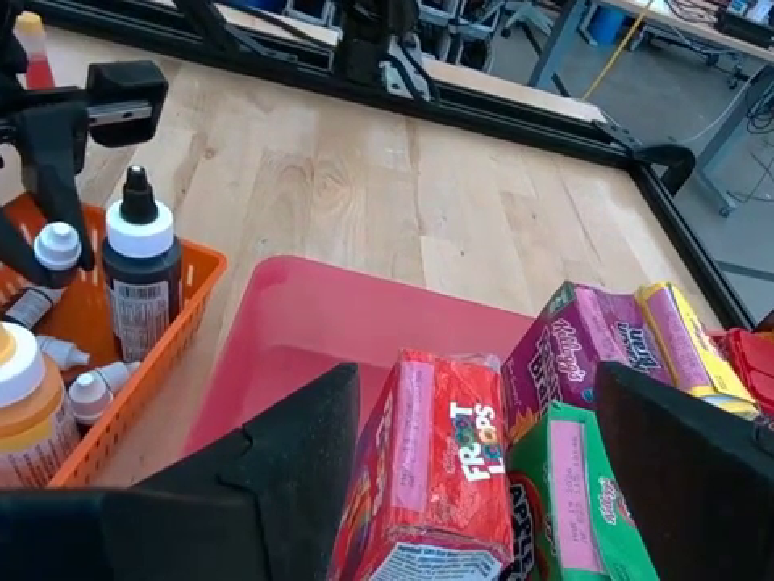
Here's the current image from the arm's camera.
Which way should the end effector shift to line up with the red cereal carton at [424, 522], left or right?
left
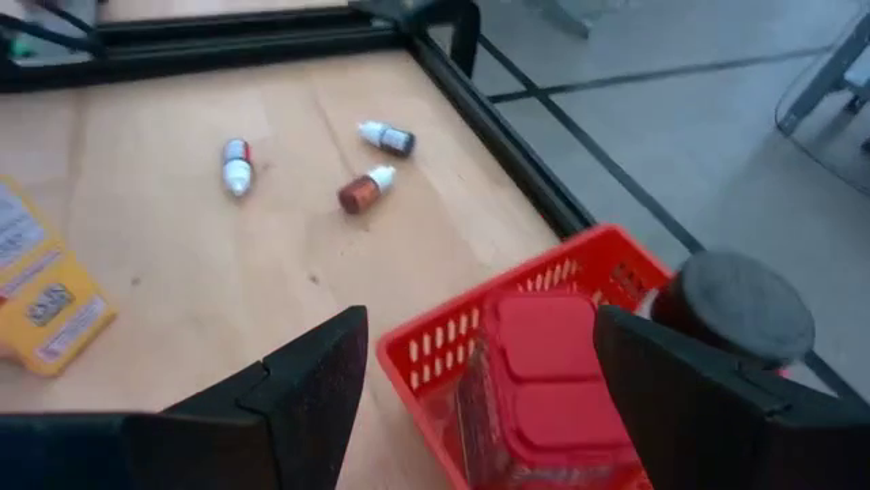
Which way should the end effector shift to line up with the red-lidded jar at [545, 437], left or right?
right
